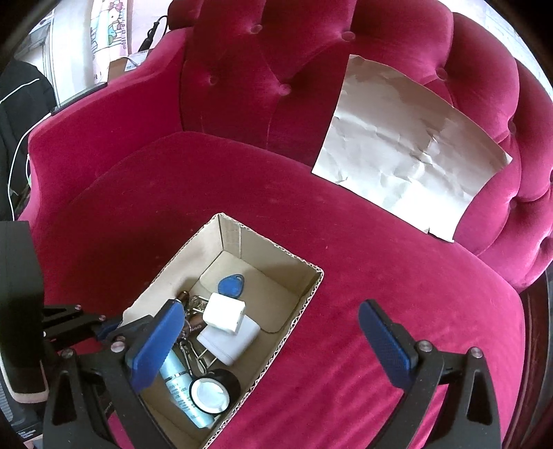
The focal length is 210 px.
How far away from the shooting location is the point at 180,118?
0.477 m

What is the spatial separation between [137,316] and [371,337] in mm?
180

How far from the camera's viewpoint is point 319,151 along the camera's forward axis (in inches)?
14.56

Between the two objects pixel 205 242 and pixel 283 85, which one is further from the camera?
pixel 283 85

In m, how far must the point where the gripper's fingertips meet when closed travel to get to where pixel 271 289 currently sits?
0.108

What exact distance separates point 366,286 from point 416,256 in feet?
0.385

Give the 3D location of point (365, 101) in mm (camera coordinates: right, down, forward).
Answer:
(146, -219, 260)

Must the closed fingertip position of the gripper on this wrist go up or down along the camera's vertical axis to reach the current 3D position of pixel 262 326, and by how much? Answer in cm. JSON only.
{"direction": "down", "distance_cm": 5.4}

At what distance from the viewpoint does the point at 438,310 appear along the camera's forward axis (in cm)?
22.9

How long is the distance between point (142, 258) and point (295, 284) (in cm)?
19.9

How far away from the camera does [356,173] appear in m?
0.347

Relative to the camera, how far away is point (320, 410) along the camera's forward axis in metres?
0.165

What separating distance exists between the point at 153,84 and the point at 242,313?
52.7cm

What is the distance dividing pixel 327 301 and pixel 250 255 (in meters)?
0.105

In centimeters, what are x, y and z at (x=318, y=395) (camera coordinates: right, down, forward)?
(4.7, 16.2, 17.5)

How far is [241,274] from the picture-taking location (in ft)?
0.797

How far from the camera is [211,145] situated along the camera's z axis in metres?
0.418

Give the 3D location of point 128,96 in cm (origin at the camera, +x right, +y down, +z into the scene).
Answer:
(-31.8, -31.5, 30.5)

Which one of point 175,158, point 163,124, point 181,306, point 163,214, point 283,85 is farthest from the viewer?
point 163,124

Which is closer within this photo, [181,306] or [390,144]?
[181,306]

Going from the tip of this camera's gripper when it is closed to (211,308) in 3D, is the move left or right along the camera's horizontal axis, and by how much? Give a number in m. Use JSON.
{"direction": "left", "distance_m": 0.053}

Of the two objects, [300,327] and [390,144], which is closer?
[300,327]

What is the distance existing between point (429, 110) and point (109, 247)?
0.510 metres

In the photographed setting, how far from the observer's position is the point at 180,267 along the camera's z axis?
0.187 m

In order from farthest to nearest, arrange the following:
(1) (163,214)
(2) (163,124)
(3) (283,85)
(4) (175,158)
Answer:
1. (2) (163,124)
2. (4) (175,158)
3. (3) (283,85)
4. (1) (163,214)

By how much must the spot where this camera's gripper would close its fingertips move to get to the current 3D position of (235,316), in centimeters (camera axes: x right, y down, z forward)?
(-3.2, 2.7, 3.8)

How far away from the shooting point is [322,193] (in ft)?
1.117
